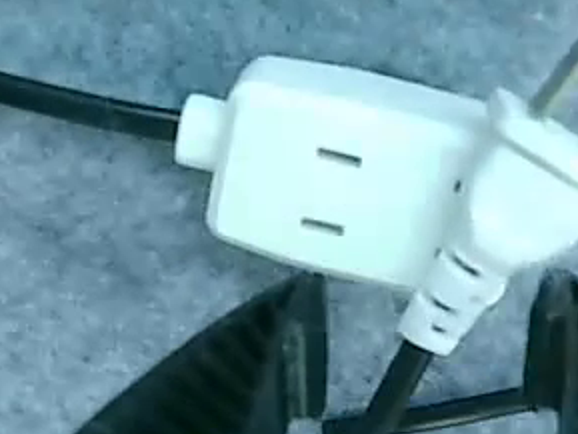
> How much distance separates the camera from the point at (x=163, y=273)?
17 centimetres.
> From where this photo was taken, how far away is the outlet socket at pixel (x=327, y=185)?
14 centimetres.
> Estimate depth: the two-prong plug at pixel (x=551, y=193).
12 centimetres.
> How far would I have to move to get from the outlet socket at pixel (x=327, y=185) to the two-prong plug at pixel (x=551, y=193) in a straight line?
3 centimetres.
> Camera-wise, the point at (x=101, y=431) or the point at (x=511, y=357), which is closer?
The point at (x=101, y=431).
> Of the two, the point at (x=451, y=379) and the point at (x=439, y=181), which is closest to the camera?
The point at (x=439, y=181).
